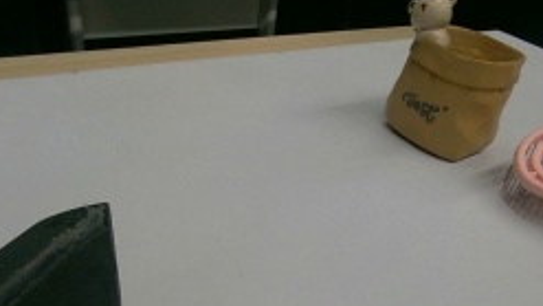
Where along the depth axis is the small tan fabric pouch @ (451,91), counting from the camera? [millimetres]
324 mm
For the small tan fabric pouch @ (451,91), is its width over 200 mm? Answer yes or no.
no
